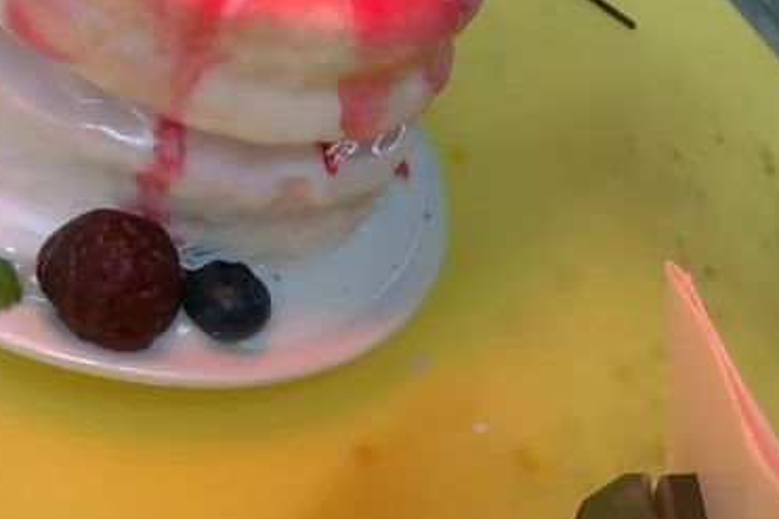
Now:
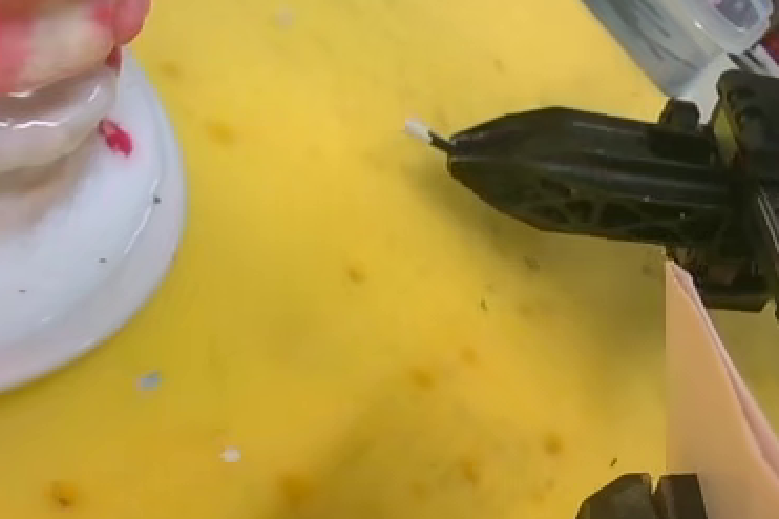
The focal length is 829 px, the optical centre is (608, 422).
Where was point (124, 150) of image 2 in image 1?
[404, 174]
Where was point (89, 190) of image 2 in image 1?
[383, 208]
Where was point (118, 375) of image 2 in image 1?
[399, 358]
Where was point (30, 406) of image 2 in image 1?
[341, 381]
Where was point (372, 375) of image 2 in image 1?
[583, 365]
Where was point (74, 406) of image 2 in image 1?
[370, 382]
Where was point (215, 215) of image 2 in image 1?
[460, 226]
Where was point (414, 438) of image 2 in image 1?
[617, 421]
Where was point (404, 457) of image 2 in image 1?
[610, 437]
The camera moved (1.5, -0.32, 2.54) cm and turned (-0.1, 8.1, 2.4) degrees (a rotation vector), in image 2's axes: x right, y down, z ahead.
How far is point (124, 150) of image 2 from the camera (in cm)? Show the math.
Same point in image 1: (404, 174)
Lens distortion: small
Without the rotation = (404, 174) rotated by (0.1, -8.1, -2.4) degrees = (263, 172)
Disparity in x = 263 - 124 = 139 px
Pixels from centre = 263 - 608 = -345 px
Depth = (focal length × move right - pixels from centre × move ahead) / disparity = (829 × 1.5 - (-345) × 2.54) / 139 = (1243.5 - (-876.3)) / 139 = 2119.8 / 139 = 15.3 cm
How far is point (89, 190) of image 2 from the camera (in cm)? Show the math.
Same point in image 1: (383, 208)
Lens distortion: small
Without the rotation = (383, 208) rotated by (0.1, -8.1, -2.4) degrees = (242, 208)
Disparity in x = 242 - 89 = 153 px
Pixels from centre = 242 - 608 = -366 px
Depth = (focal length × move right - pixels from centre × move ahead) / disparity = (829 × 1.5 - (-366) × 2.54) / 153 = (1243.5 - (-929.64)) / 153 = 2173.14 / 153 = 14.2 cm
